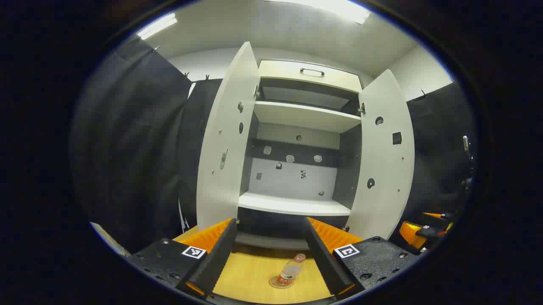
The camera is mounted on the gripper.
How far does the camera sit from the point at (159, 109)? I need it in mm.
Roughly 688 mm
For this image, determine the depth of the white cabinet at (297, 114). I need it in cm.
Roughly 59.5 cm
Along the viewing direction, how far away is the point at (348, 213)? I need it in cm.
Roughly 43.6 cm
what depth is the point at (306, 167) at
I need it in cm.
Roughly 74.0 cm
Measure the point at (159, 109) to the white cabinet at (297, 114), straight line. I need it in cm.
Roughly 95.2 cm
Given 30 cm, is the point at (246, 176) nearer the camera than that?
No
